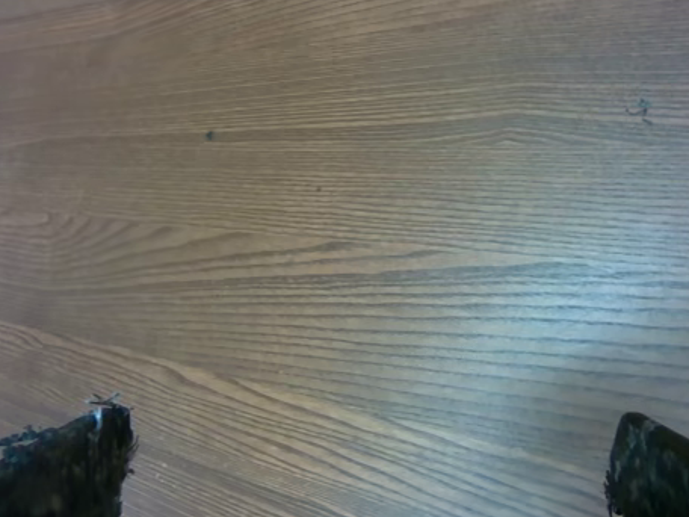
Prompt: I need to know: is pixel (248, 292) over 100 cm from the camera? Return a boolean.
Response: False

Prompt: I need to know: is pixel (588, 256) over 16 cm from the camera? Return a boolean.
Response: True

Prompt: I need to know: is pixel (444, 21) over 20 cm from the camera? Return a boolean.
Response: True

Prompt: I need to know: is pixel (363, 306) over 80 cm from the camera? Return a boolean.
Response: False

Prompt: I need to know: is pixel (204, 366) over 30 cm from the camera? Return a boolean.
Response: True

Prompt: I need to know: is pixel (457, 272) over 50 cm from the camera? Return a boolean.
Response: False

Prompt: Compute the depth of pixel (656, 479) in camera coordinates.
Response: It's roughly 7.8 cm from the lens.

